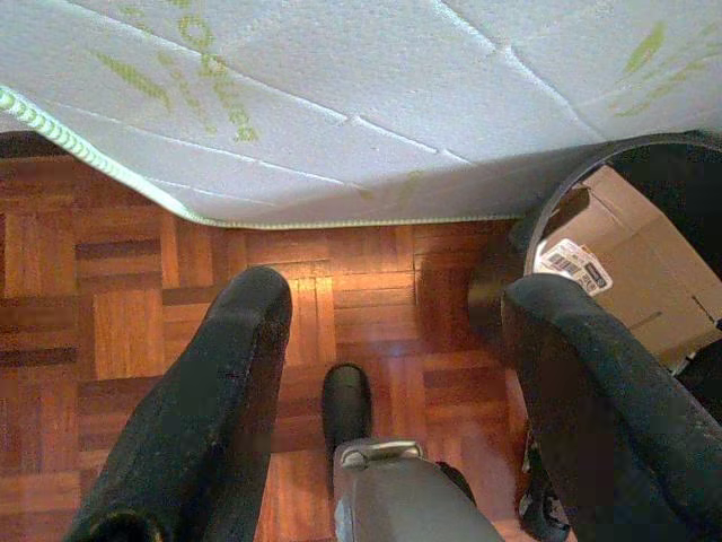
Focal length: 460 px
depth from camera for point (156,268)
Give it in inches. It's about 25.6 inches away.
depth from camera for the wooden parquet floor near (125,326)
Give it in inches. It's about 25.4 inches away.
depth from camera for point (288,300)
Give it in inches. It's about 4.0 inches away.
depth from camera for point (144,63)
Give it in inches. It's about 9.2 inches away.
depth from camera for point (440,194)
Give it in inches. It's about 20.4 inches away.
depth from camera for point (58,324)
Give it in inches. It's about 25.3 inches away.
